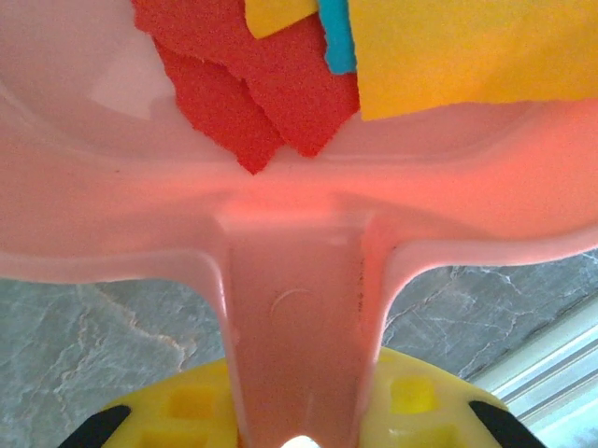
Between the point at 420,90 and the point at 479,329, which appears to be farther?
the point at 479,329

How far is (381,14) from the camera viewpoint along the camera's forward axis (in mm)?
64

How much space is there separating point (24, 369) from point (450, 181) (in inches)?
5.43

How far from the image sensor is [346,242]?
0.062 metres

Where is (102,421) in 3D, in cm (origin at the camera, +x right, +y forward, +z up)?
(-3.2, 6.0, -3.2)

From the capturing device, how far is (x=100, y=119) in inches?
2.99

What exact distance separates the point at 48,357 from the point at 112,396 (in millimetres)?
29

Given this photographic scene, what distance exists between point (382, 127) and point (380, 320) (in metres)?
0.041

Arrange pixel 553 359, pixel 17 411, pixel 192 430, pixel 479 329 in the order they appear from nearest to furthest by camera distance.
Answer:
1. pixel 192 430
2. pixel 17 411
3. pixel 479 329
4. pixel 553 359

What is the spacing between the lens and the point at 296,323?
65mm

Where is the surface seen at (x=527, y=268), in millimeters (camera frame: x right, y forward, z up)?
(88, 137, -16)

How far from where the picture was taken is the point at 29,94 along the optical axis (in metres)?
0.073

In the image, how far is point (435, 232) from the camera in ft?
0.198

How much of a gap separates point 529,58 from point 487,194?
0.085 ft

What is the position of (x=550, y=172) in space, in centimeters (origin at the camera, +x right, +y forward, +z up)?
(4.7, 6.7, 1.0)

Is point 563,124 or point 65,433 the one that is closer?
point 563,124

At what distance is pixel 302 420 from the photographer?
2.80 inches

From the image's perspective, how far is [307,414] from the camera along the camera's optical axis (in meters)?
0.071

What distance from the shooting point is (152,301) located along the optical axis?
0.112 m

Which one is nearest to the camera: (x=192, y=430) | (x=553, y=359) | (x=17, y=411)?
(x=192, y=430)

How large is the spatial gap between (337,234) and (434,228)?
1.6 centimetres

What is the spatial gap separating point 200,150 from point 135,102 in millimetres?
16

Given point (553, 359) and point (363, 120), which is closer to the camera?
point (363, 120)
